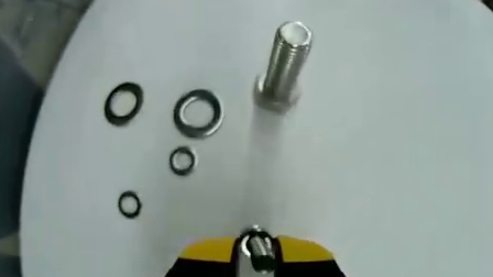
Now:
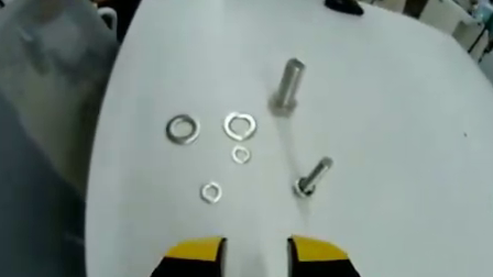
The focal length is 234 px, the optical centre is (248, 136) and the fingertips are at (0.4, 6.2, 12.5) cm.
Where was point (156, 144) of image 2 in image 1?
[93, 121]
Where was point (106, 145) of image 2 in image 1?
[51, 112]
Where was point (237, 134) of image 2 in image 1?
[191, 123]
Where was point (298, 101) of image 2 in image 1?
[301, 93]
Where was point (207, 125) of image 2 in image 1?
[156, 104]
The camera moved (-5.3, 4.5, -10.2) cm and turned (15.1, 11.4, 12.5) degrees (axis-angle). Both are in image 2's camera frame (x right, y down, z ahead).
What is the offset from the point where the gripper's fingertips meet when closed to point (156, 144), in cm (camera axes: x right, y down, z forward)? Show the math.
In image 1: (93, 121)
Lens distortion: too large to triangulate
Estimated depth ≈ 22.2 cm
Right of the camera ≈ -9.2 cm
Down from the camera ≈ 0.8 cm
Offset = (right, down, depth) − fingertips = (-9.2, 0.8, 22.2) − (0.4, 6.2, 12.5) = (-9.6, -5.4, 9.7) cm
Between the fingers? no
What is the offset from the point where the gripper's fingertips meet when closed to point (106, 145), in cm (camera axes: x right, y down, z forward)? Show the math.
In image 1: (51, 112)
Lens distortion: too large to triangulate
Estimated depth ≈ 21.3 cm
Right of the camera ≈ -14.9 cm
Down from the camera ≈ 1.0 cm
Offset = (right, down, depth) − fingertips = (-14.9, 1.0, 21.3) − (0.4, 6.2, 12.5) = (-15.3, -5.2, 8.8) cm
Between the fingers? no
